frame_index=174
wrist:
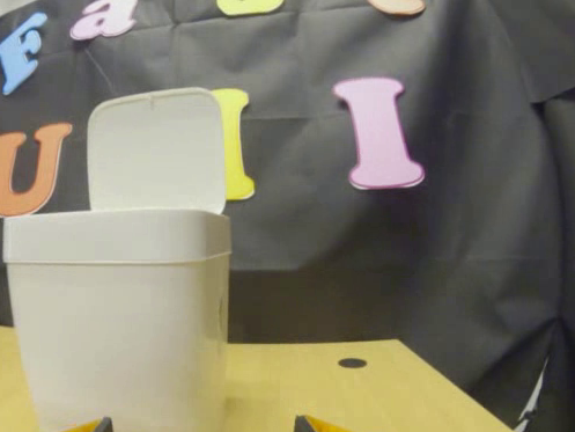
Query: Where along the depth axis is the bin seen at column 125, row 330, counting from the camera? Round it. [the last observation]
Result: 11 in
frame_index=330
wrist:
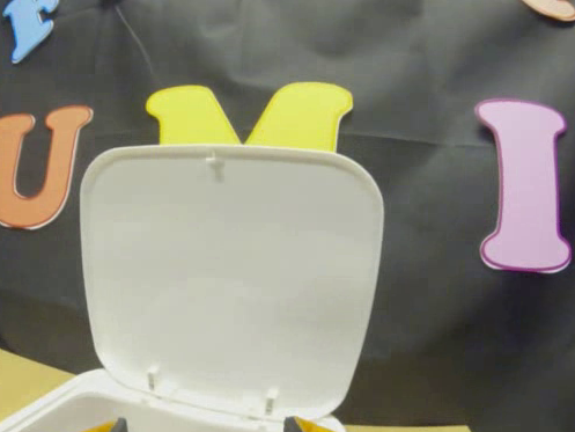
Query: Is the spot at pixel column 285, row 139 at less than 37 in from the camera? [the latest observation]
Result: yes
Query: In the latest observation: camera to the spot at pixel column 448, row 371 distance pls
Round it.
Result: 21 in
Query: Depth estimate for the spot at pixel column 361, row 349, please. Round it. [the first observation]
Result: 29 in
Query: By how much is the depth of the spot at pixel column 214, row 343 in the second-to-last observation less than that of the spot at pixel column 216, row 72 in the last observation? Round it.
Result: 10 in
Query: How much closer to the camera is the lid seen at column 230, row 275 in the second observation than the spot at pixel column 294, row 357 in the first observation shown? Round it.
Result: 19 in
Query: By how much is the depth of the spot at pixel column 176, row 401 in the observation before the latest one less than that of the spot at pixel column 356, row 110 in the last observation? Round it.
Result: 11 in
